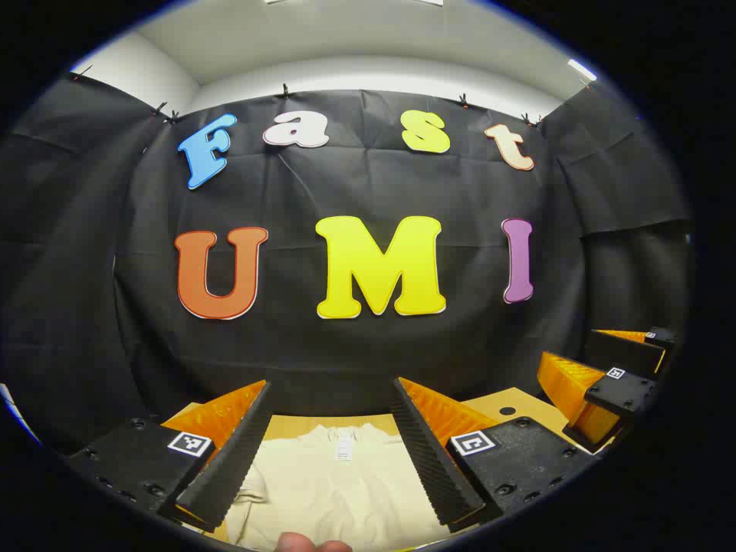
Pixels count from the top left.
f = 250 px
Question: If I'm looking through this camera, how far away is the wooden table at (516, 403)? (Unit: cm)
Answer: 55.3 cm.

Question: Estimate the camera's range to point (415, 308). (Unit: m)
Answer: 0.619 m.

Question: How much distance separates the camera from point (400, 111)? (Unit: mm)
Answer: 688 mm.

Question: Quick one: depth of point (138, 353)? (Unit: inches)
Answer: 19.7 in.

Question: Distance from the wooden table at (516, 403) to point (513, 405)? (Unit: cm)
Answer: 2.0 cm.

